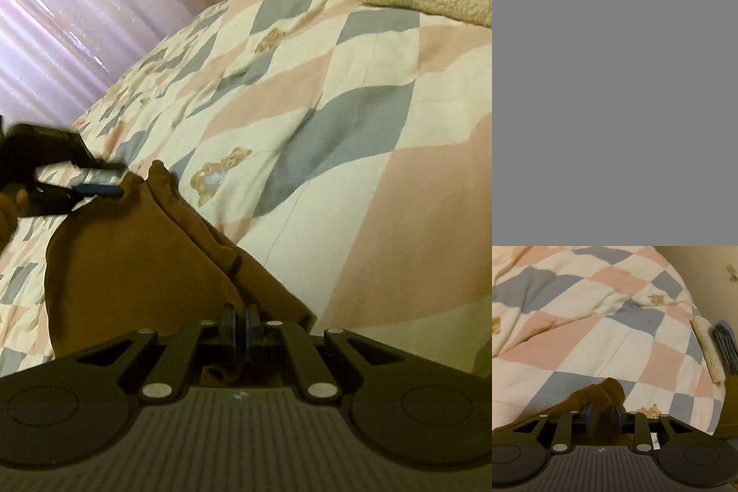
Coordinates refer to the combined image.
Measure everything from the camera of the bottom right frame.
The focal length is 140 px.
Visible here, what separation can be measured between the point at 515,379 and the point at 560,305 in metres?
0.15

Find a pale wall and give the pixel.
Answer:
[717, 284]

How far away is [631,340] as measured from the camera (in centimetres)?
28.1

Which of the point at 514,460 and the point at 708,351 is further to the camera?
the point at 708,351

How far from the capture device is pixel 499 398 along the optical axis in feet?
0.45

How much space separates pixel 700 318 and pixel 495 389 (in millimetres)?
683

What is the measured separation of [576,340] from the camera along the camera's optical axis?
0.23 meters

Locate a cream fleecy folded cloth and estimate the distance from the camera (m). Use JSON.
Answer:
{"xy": [708, 352], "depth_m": 0.502}

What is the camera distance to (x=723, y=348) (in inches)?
17.99

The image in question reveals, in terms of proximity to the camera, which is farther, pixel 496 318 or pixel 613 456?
pixel 496 318

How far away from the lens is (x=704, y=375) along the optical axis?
18.50 inches

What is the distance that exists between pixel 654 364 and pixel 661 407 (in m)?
0.09

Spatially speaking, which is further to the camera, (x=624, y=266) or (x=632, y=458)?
(x=624, y=266)

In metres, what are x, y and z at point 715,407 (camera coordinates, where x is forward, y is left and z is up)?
(0.448, -0.402, -0.144)

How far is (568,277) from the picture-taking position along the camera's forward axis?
0.25 meters

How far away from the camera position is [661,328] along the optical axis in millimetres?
367

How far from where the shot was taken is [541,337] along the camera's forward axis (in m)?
0.20

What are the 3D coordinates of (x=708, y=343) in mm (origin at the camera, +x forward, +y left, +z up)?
(494, -389, 110)

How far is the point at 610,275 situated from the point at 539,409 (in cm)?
35.0
